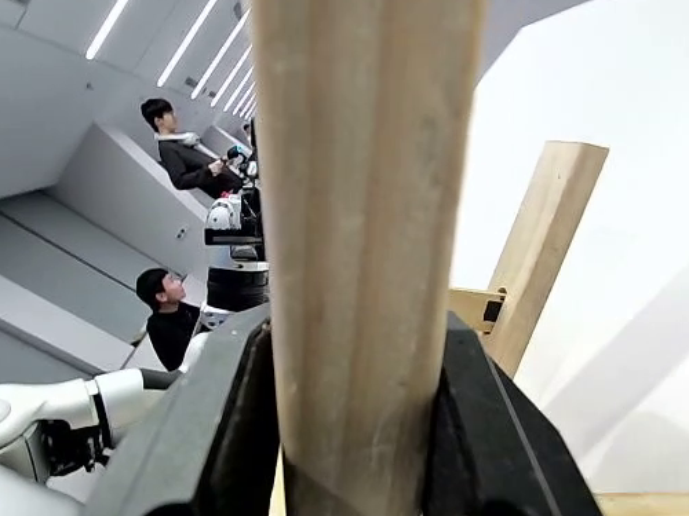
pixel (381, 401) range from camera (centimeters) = 6.1
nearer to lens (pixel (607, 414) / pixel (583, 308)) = pixel (607, 414)
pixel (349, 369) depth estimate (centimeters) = 6.0
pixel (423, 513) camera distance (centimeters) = 6.9
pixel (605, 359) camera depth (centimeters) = 26.7
